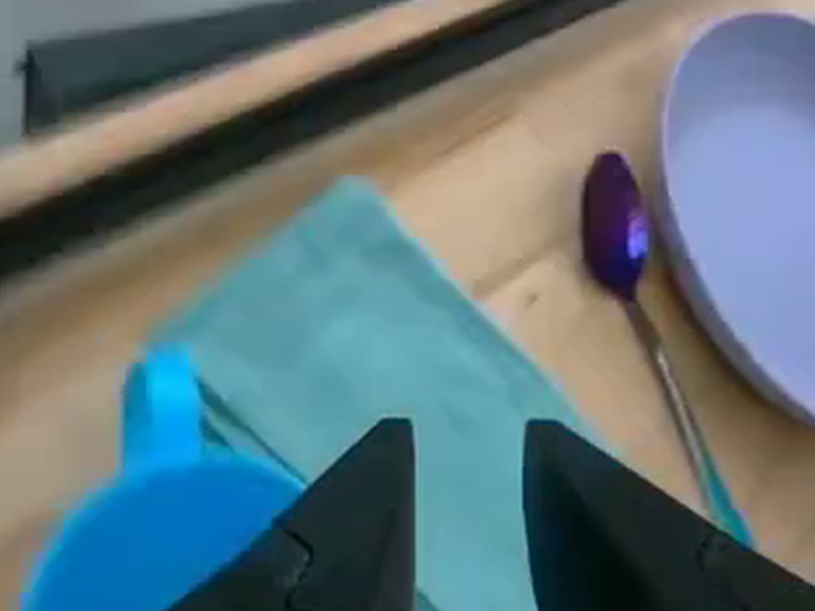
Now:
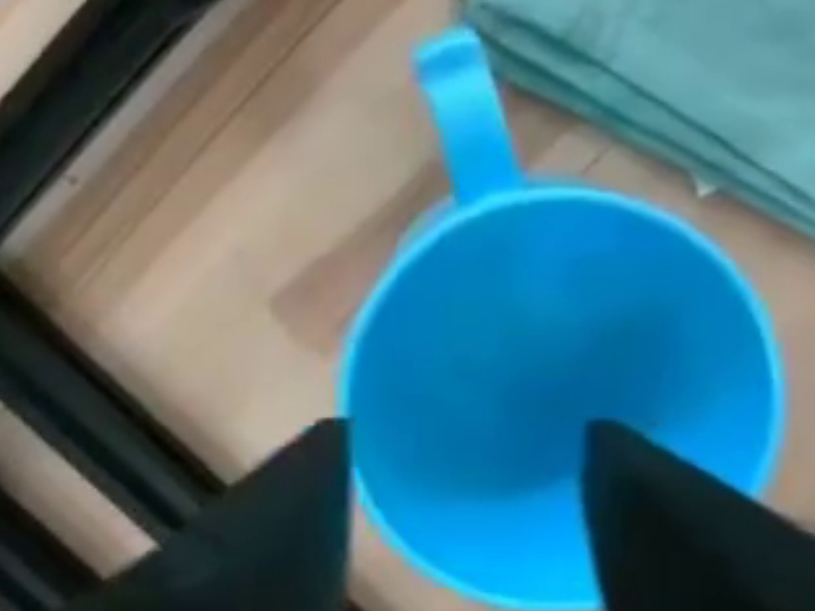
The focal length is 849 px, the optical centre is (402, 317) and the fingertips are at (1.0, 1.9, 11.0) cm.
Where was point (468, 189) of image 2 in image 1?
[162, 449]
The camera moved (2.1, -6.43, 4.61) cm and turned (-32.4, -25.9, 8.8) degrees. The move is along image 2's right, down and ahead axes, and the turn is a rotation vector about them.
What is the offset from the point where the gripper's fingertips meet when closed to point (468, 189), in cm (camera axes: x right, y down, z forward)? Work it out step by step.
In image 1: (162, 449)
Lens distortion: small
With the camera's turn undone = (162, 449) rotated by (32.4, 25.9, -8.8) degrees = (544, -51)
Shift in y = -51 - 189 = -240 px
Pixels from centre = -51 - 317 = -368 px
Depth = (focal length * move down - pixels from centre * move ahead) / shift = (849 * (-6.43) - (-368) * 4.61) / (-240) = (-5459.07 - (-1696.48)) / (-240) = -3762.59 / (-240) = 15.7 cm
Right of the camera = (x - centre x) * depth / focal length = (468 - 402) * 15.7 / 849 = 1.2 cm
Down from the camera = (y - centre y) * depth / focal length = (189 - 317) * 15.7 / 849 = -2.4 cm
Offset = (right, down, depth) - fingertips = (1.2, -2.4, 15.7) - (1.0, 1.9, 11.0) = (0.2, -4.3, 4.7) cm
If I closed now, would that point be between the fingertips? no
